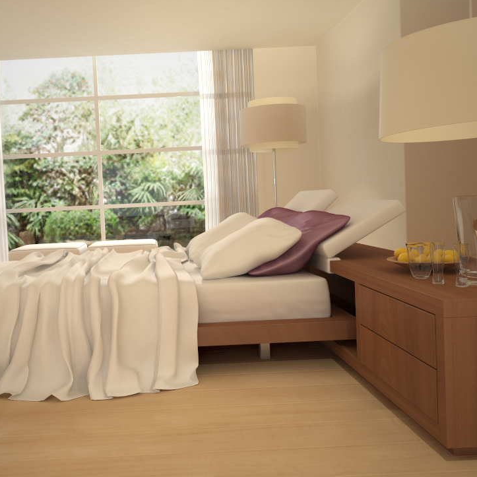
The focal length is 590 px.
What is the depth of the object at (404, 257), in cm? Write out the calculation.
Edge pixels: (393, 254), (453, 255)
Physical span ~ 26.3 cm
Span in pixels = sqrt((453 - 393)**2 + (255 - 254)**2) = 60 px
Depth = focal length * physical span / span in pixels = 590 * 26.3 / 60 = 258.6 cm
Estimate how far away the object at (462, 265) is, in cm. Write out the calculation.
Edge pixels: (461, 243), (461, 287)
Physical span ~ 15.9 cm
Span in pixels = 287 - 243 = 44 px
Depth = focal length * physical span / span in pixels = 590 * 15.9 / 44 = 213.2 cm
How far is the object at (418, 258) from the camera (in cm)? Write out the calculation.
Edge pixels: (418, 241), (420, 279)
Physical span ~ 15.0 cm
Span in pixels = sqrt((420 - 418)**2 + (279 - 241)**2) = 38 px
Depth = focal length * physical span / span in pixels = 590 * 15.0 / 38 = 232.9 cm
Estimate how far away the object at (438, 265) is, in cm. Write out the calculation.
Edge pixels: (437, 242), (437, 284)
Physical span ~ 15.8 cm
Span in pixels = 284 - 242 = 42 px
Depth = focal length * physical span / span in pixels = 590 * 15.8 / 42 = 222.0 cm
